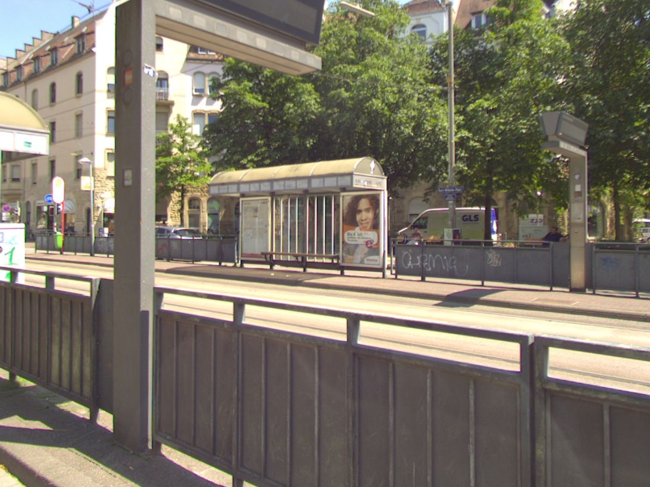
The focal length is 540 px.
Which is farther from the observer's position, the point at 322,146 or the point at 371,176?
the point at 322,146

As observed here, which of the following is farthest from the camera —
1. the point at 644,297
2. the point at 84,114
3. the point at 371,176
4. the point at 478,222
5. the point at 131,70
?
the point at 84,114

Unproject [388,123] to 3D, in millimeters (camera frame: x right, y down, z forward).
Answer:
(2705, -5043, 23486)

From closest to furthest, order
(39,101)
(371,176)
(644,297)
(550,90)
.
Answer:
1. (644,297)
2. (371,176)
3. (550,90)
4. (39,101)

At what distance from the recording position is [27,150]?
21.9 feet

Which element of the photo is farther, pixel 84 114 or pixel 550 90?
pixel 84 114

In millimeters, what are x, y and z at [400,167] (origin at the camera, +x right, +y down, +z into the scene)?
(3558, -3552, 25977)

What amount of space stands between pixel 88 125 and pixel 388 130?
29.6 meters

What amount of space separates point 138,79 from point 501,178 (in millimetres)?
29066

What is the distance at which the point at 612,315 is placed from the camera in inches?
346

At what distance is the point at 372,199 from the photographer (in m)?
13.6

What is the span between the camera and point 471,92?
2613 cm

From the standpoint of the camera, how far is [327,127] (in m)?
29.2

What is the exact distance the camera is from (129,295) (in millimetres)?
11266

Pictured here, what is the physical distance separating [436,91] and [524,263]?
42.5 feet

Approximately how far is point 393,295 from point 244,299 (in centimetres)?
300

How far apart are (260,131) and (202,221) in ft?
58.5

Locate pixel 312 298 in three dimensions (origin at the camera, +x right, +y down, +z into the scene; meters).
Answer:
(-0.26, 1.06, 11.05)

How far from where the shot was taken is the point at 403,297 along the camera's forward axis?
36.1 feet

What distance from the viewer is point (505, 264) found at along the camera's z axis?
11.7 m

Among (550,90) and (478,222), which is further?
(478,222)

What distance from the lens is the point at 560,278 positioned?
36.5 ft

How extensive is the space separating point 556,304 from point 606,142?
974cm
